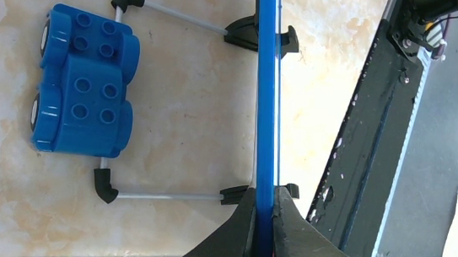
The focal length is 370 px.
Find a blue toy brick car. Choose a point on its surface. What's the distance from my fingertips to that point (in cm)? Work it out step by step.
Where the fingertips would meet: pixel (266, 196), depth ≈ 14.9 cm
Blue toy brick car: pixel (80, 120), depth ≈ 21.4 cm
Forward = object depth - fingertip depth = 21.4 - 14.9 = 6.5 cm
Right of the fingertips ≈ -11.0 cm
Down from the fingertips ≈ -3.7 cm
Straight-line distance = √(forward² + right² + down²) = √(6.5² + (-11.0)² + (-3.7)²) = 13.3 cm
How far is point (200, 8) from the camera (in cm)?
31.9
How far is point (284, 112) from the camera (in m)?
0.377
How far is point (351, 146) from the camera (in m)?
0.445
